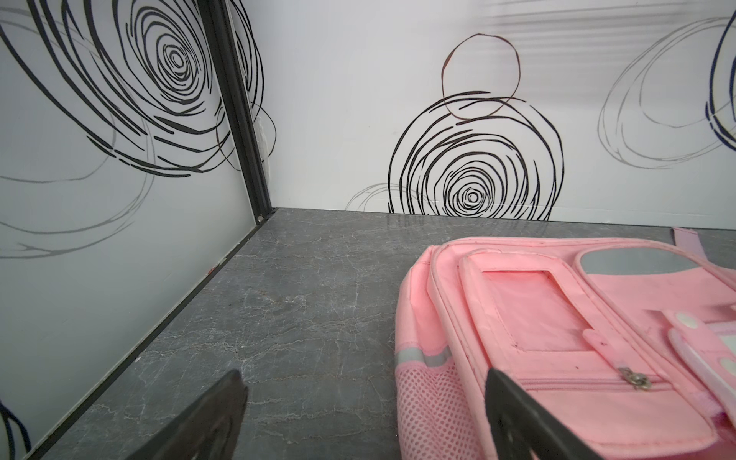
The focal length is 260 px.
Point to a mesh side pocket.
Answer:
[430, 401]

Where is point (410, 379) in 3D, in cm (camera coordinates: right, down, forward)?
(3.2, 9.5, 18.0)

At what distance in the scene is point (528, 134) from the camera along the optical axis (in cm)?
44.3

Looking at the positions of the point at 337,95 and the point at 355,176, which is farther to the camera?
the point at 355,176

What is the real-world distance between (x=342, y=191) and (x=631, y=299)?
44.3cm

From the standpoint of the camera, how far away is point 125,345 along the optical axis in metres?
0.306

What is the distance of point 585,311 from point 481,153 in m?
0.326

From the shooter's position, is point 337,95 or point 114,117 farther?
point 337,95

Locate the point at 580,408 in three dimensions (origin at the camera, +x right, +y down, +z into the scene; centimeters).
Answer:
(12.4, 9.3, 14.7)

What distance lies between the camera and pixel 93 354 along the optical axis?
0.899ft

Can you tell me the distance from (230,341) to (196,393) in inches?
1.96

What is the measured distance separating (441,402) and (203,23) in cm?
56.0

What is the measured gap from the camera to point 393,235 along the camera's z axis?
0.423 meters

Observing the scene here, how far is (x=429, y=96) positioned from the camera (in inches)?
17.46

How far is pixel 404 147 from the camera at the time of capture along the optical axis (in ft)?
1.595

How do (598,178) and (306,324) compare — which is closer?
(306,324)

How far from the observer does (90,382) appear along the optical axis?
0.272m

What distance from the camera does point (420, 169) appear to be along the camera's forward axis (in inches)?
19.62
